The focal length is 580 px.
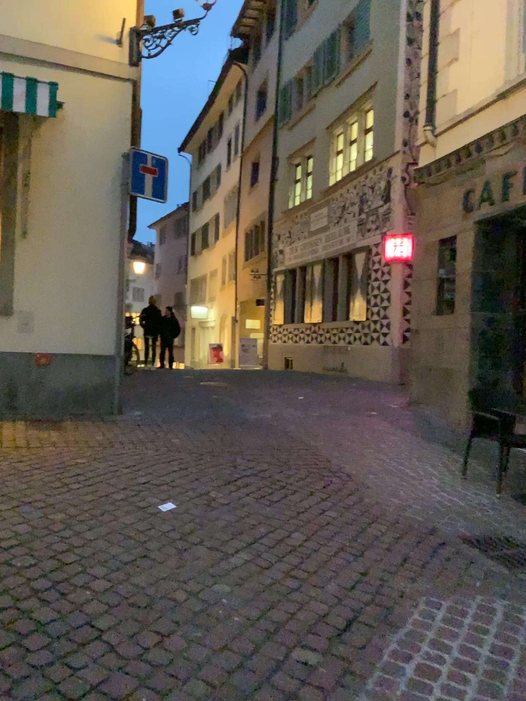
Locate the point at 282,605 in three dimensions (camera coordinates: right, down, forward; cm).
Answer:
(9, 122, 270)

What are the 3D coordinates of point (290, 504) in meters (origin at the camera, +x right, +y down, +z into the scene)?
(0.20, 1.13, 4.08)

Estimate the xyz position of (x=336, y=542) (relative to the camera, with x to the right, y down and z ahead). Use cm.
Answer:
(45, 120, 349)

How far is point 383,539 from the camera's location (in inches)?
142

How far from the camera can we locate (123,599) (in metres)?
2.59

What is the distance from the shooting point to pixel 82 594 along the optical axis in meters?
2.60

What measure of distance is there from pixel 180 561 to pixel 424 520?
186cm

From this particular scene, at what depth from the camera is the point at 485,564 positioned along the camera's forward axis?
3.41m

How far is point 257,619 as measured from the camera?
101 inches

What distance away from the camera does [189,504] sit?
3.88 m

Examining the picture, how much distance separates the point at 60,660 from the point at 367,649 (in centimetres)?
121

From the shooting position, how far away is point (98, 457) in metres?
4.72

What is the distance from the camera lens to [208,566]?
3.00 m

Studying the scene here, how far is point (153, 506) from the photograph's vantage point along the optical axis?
12.3ft
